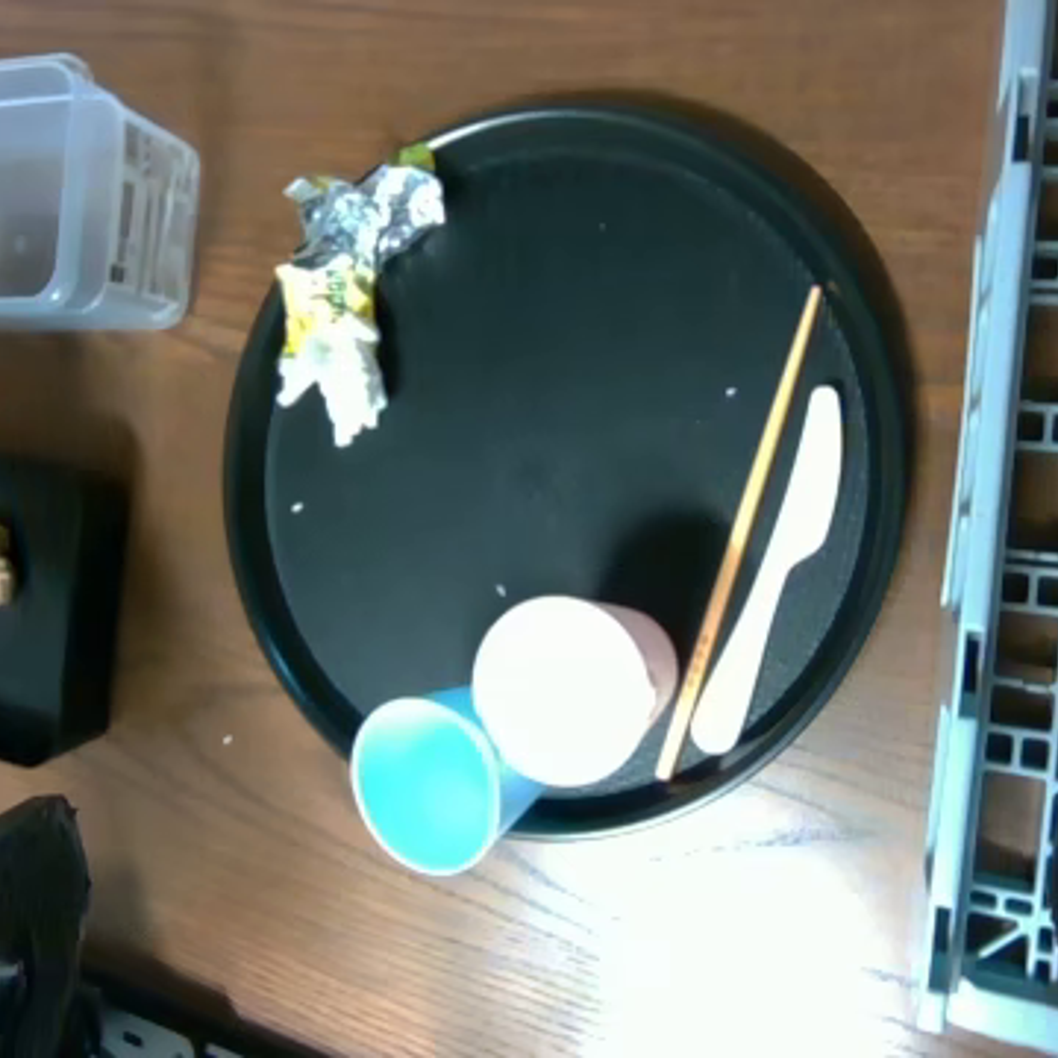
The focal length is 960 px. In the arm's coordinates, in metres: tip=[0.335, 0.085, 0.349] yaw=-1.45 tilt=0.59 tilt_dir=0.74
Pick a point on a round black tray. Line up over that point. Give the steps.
Round black tray: at (592, 307)
Where the gripper would land: (859, 636)
Offset right in the image ≈ -0.127 m
Offset up in the image ≈ 0.158 m
Image right, in the arm's axes = (cos(yaw), sin(yaw)) = (cos(-1.45), sin(-1.45)) = (0.121, -0.993)
Image up, in the arm's axes = (-sin(yaw), cos(yaw)) = (0.993, 0.121)
Move = offset right * image right + offset up * image up = -0.127 * (0.121, -0.993) + 0.158 * (0.993, 0.121) = (0.142, 0.145) m
Goal = tip + move = (0.335, 0.085) + (0.142, 0.145) = (0.477, 0.230) m
Distance to move = sqrt(0.142^2 + 0.145^2) = 0.203 m
Already lined up (within 0.02 m)? 0.203 >= 0.02, so no
